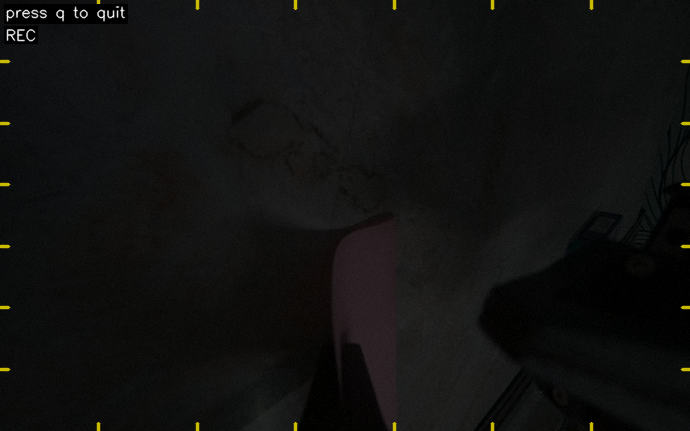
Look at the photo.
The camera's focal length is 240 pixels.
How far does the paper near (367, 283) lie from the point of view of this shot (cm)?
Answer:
~9.8 cm.
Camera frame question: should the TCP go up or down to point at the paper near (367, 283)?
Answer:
Up.
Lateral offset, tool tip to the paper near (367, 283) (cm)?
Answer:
1.1 cm right.
